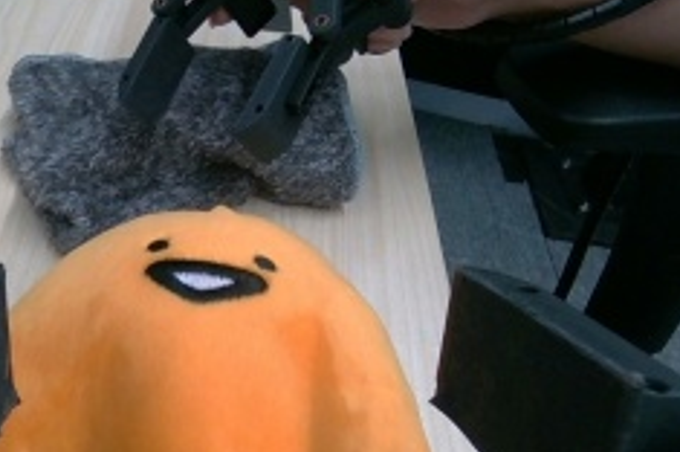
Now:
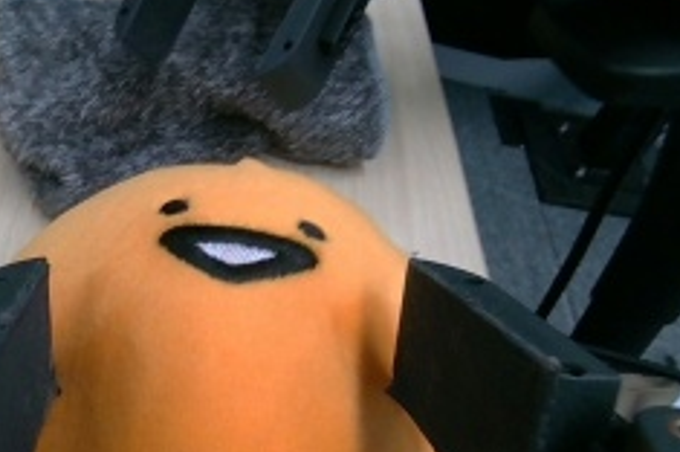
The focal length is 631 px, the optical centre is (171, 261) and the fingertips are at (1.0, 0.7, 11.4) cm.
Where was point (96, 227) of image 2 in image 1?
[97, 261]
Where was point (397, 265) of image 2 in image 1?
[341, 290]
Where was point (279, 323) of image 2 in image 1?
[233, 330]
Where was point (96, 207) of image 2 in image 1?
[98, 245]
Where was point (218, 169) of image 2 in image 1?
[195, 215]
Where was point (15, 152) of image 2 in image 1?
[33, 197]
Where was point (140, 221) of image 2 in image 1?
[131, 257]
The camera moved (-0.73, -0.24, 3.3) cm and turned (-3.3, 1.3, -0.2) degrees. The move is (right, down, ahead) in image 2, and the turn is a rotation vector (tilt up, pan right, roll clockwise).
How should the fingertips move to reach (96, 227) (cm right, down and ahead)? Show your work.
In image 1: (97, 261)
Lens distortion: small
With the camera's turn undone = (97, 261) rotated by (3.3, -1.3, 0.2) degrees = (82, 224)
Disparity in x = 82 - 96 = -14 px
Pixels from centre = 82 - 171 = -89 px
Depth = (focal length * move right - pixels from centre * move ahead) / disparity = (631 * (-0.73) - (-89) * 3.3) / (-14) = (-460.63 - (-293.7)) / (-14) = -166.93 / (-14) = 11.9 cm
Right of the camera = (x - centre x) * depth / focal length = (96 - 171) * 11.9 / 631 = -1.4 cm
Down from the camera = (y - centre y) * depth / focal length = (227 - 261) * 11.9 / 631 = -0.6 cm
Offset = (right, down, depth) - fingertips = (-1.4, -0.6, 11.9) - (1.0, 0.7, 11.4) = (-2.4, -1.3, 0.5) cm
Between the fingers? maybe
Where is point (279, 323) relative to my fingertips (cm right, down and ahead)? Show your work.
In image 1: (233, 330)
Lens distortion: small
With the camera's turn undone = (233, 330) rotated by (3.3, -1.3, 0.2) degrees = (218, 294)
Disparity in x = 218 - 279 = -61 px
Pixels from centre = 218 - 171 = 47 px
Depth = (focal length * move right - pixels from centre * move ahead) / disparity = (631 * (-0.73) - 47 * 3.3) / (-61) = (-460.63 - 155.1) / (-61) = -615.73 / (-61) = 10.1 cm
Right of the camera = (x - centre x) * depth / focal length = (279 - 171) * 10.1 / 631 = 1.7 cm
Down from the camera = (y - centre y) * depth / focal length = (323 - 261) * 10.1 / 631 = 1.0 cm
Offset = (right, down, depth) - fingertips = (1.7, 1.0, 10.1) - (1.0, 0.7, 11.4) = (0.7, 0.3, -1.3) cm
Between the fingers? yes
